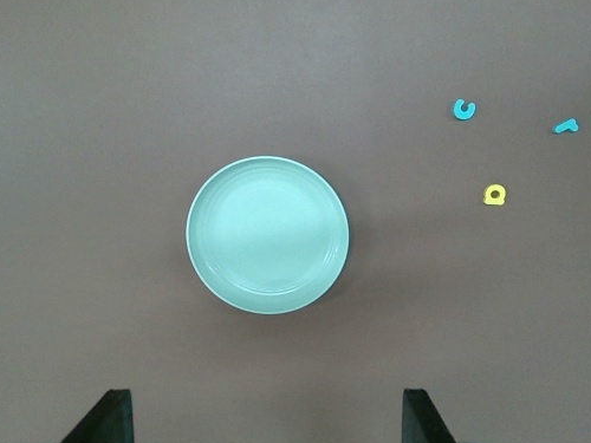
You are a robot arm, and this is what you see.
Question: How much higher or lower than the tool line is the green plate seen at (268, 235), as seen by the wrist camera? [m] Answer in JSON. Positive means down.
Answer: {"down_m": -0.014}

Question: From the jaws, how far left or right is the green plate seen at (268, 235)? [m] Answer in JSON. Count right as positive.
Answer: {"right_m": -0.027}

